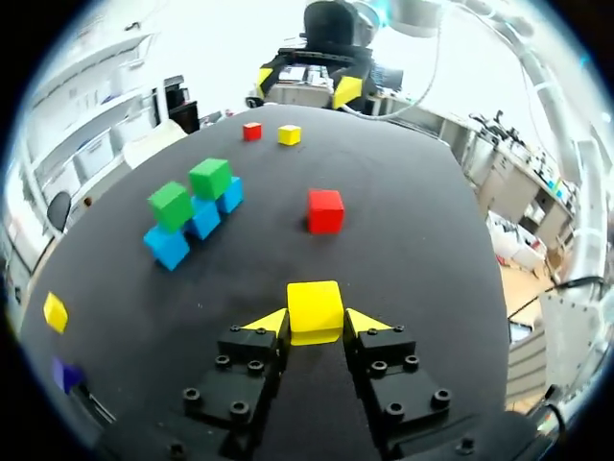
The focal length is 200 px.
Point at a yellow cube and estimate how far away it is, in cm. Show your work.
Position in the image: (314, 302)
Edges: (289, 315), (343, 310)
Size in pixels = √((343 - 289)² + (315 - 310)²) = 54 px
Actual size ≈ 3.0 cm
Depth = focal length × actual size / size in pixels = 200 × 3.0 / 54 = 11.1 cm
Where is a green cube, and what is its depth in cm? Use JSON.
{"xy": [171, 204], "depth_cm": 13.1}
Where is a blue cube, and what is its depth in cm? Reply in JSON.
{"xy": [169, 247], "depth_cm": 14.3}
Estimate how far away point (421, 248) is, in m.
0.196
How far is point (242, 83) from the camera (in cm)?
203.6
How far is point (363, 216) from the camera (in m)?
0.223
